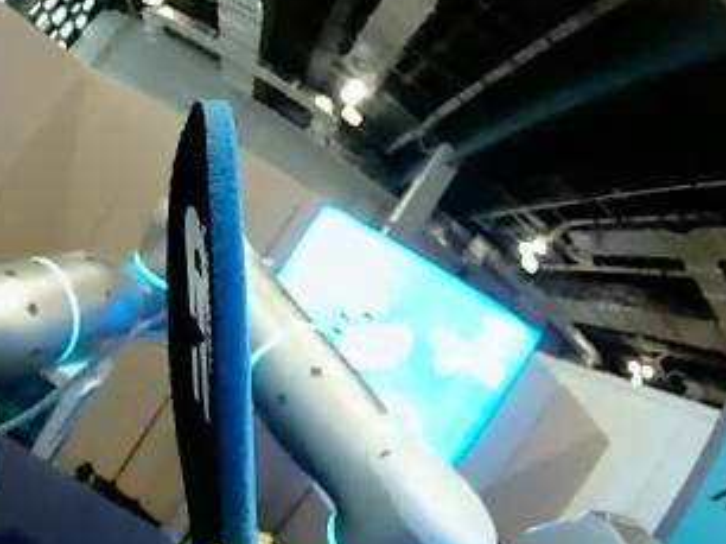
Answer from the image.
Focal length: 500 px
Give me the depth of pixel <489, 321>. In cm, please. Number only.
181.0
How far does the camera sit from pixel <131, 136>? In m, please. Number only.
2.321
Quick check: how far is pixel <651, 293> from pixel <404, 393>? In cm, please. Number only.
609.8
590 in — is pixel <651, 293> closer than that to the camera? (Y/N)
Y
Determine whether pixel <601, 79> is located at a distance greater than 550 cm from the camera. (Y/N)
N
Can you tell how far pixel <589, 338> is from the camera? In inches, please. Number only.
308.8
